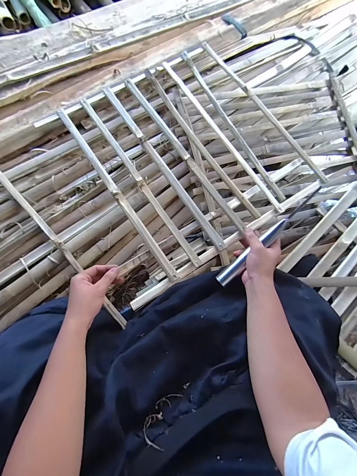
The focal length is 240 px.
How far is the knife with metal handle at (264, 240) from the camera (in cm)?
47.0
